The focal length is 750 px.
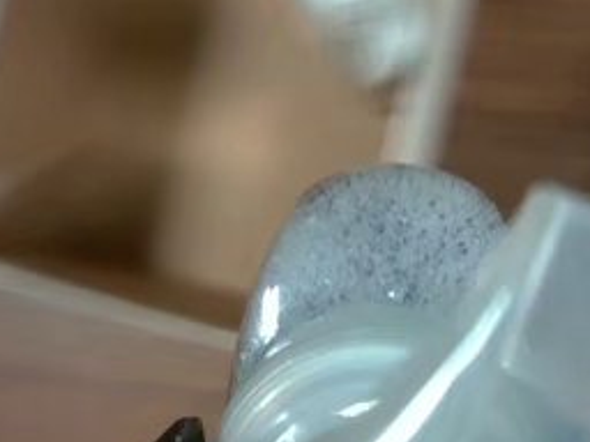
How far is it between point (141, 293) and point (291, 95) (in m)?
0.122

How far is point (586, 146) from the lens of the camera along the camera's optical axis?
0.346 meters

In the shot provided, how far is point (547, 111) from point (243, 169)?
0.514 ft

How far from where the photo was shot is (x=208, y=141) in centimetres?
39.8

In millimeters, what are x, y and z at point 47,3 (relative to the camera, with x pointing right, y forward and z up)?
(-113, 360, 101)

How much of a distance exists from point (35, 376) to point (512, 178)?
0.890 feet

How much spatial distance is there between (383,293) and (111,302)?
0.239 m

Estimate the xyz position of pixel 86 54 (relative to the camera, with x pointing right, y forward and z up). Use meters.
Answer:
(-0.106, 0.400, 0.087)

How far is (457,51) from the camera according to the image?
1.192 ft

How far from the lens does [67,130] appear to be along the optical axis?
40.3 cm

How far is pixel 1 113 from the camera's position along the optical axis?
35.2 cm

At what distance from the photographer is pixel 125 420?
0.408 m

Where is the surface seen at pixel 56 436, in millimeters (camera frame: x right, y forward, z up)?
(-123, 419, -113)

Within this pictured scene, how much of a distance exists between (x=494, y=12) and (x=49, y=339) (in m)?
0.289

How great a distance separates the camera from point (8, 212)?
1.220ft

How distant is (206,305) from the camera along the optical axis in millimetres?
378

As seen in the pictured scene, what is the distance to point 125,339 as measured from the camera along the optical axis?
409mm
